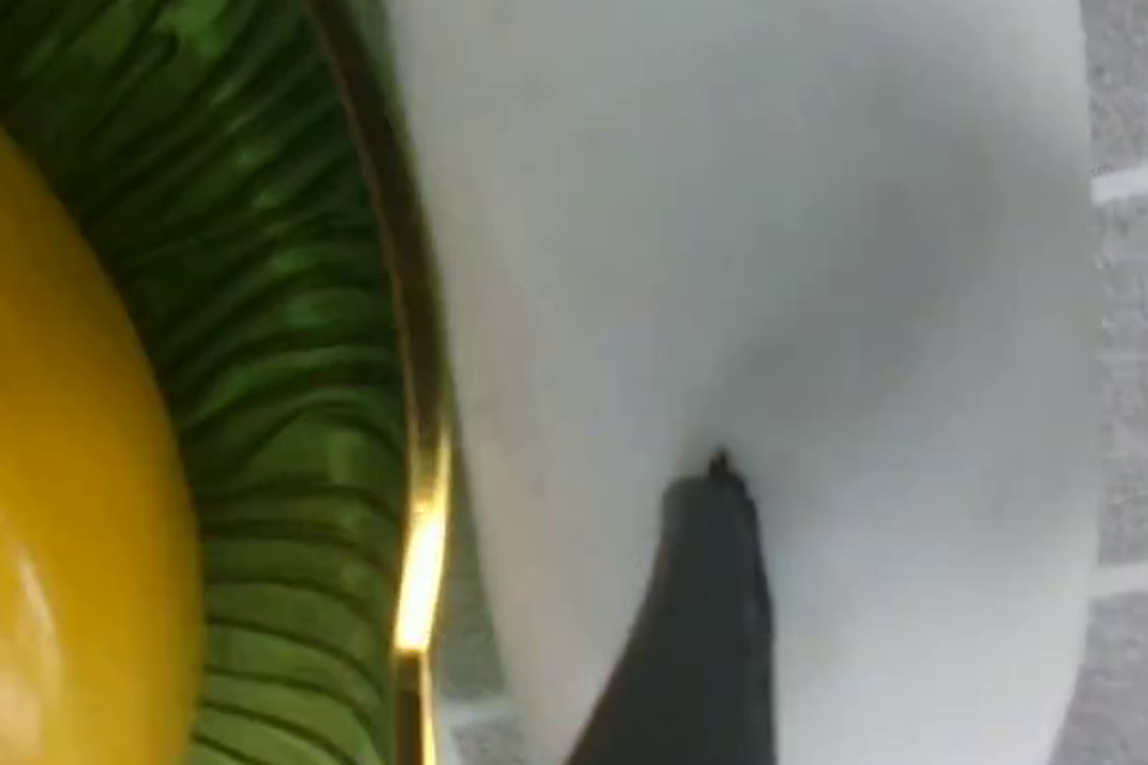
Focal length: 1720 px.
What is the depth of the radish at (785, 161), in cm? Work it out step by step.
Actual size ≈ 5.5 cm
Edges: (419, 181), (1089, 145)
Apparent size = √((1089 − 419)² + (181 − 145)²) = 671 px
Distance = focal length × actual size / apparent size = 1720 × 5.5 / 671 = 14.1 cm
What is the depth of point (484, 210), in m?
0.140
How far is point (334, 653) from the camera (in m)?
0.166
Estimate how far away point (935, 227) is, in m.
0.135
